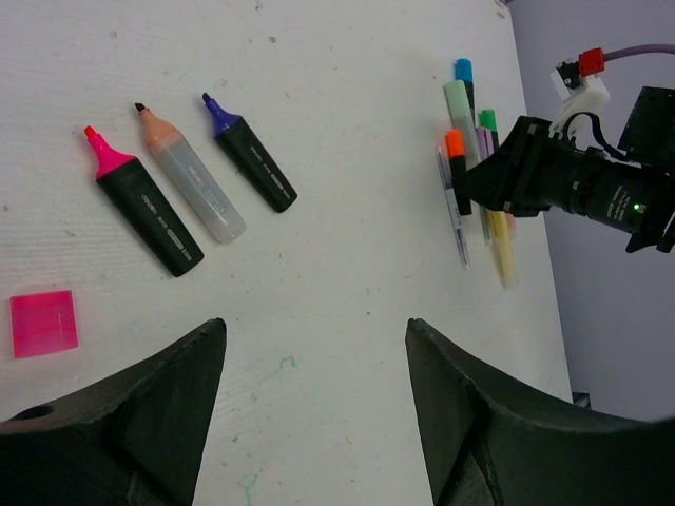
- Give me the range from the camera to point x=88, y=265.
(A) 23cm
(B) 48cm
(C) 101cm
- A
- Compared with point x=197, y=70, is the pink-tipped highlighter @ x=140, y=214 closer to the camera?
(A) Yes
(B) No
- A
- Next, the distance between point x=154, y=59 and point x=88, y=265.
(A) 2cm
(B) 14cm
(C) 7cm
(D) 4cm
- B
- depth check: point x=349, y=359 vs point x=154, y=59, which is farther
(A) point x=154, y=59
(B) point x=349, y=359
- B
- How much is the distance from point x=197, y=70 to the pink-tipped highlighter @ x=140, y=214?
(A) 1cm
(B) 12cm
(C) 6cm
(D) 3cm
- B
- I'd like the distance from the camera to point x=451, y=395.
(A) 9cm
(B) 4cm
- A
